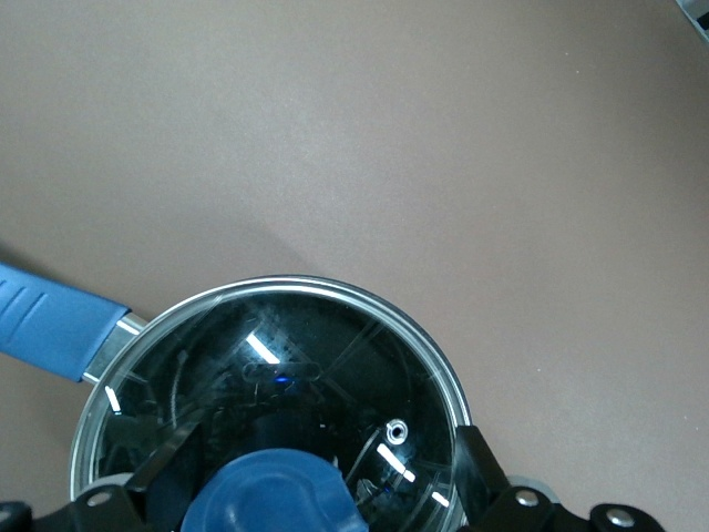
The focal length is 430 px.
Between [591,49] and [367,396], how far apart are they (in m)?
0.275

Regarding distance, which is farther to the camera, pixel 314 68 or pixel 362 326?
pixel 314 68

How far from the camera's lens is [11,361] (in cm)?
25.3

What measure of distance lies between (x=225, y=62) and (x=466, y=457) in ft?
0.835

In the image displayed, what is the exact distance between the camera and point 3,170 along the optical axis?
0.249m

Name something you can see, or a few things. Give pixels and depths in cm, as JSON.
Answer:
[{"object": "blue knob", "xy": [277, 493], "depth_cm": 13.6}]

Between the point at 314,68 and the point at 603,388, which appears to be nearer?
the point at 314,68

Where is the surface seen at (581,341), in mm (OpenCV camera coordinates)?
(153, 49, 293)

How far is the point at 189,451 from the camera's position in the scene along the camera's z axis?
0.454 ft

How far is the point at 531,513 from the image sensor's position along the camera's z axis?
0.097m

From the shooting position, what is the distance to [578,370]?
0.293 meters

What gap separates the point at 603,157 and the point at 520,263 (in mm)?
93

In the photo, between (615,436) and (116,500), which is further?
(615,436)

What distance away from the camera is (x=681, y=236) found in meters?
0.299

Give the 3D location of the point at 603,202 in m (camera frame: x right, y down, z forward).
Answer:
(0.168, -0.047, 0.292)

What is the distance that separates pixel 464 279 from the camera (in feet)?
0.928

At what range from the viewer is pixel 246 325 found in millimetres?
191

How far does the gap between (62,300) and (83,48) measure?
6.55 inches
